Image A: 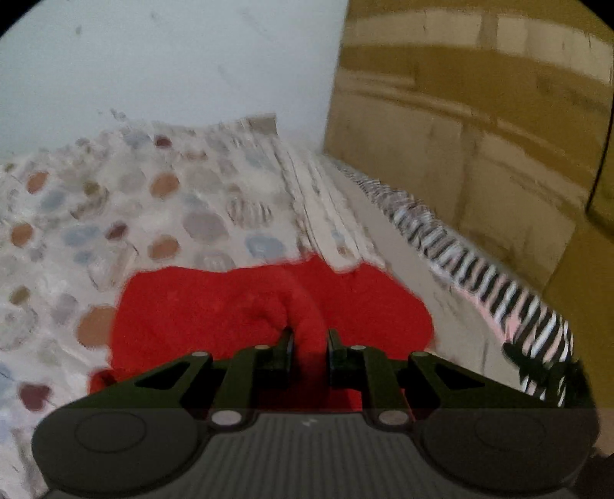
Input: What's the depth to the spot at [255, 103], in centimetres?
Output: Roughly 126.0 centimeters.
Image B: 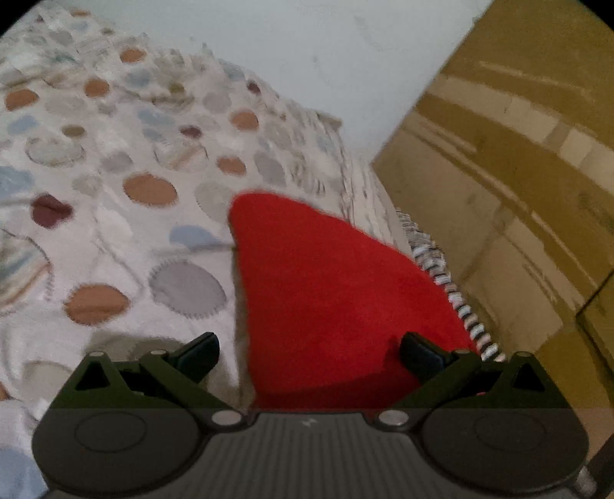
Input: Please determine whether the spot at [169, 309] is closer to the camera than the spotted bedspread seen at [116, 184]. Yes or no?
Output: Yes.
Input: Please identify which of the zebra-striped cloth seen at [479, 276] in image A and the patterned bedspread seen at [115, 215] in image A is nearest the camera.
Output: The patterned bedspread.
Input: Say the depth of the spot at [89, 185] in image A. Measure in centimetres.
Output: Roughly 41.8 centimeters.
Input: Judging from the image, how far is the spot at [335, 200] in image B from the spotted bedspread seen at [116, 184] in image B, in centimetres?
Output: Roughly 39.2 centimeters.
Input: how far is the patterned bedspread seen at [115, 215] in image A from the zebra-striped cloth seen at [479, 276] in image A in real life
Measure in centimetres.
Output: Roughly 68.6 centimeters.
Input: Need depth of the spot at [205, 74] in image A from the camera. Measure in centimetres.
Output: Roughly 107.1 centimeters.
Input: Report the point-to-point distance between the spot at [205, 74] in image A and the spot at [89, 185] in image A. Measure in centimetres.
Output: Roughly 100.6 centimeters.
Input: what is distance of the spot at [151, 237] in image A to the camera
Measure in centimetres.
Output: Roughly 37.2 centimeters.
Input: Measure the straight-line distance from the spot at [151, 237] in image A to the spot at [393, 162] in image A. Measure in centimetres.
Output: Roughly 96.7 centimeters.
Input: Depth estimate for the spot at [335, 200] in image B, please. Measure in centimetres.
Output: Roughly 53.3 centimeters.
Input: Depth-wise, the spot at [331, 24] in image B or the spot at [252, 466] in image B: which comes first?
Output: The spot at [252, 466] in image B.
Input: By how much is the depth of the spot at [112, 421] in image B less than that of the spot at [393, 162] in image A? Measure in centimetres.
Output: 101.0 centimeters.
